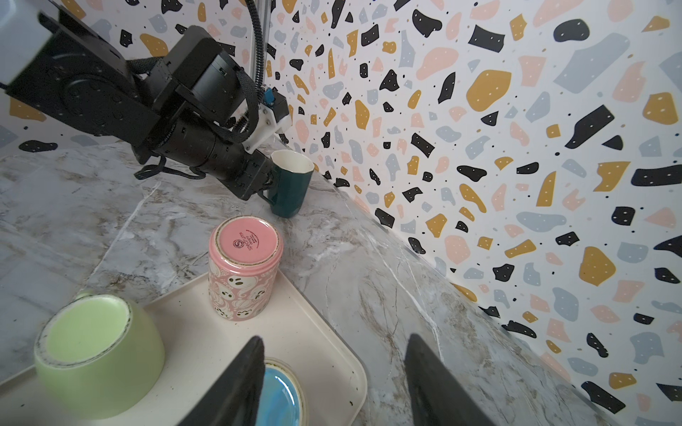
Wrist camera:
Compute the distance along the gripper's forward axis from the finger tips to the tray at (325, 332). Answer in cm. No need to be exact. 18 cm
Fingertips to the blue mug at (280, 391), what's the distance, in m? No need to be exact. 0.14 m
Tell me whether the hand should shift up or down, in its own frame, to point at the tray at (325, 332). down
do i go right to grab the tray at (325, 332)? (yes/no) no
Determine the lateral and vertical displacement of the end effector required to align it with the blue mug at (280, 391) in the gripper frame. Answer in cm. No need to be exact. 4 cm to the left, then 13 cm down
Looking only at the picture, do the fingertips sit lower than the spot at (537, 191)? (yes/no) yes
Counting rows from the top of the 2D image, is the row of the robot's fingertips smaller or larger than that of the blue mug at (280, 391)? smaller
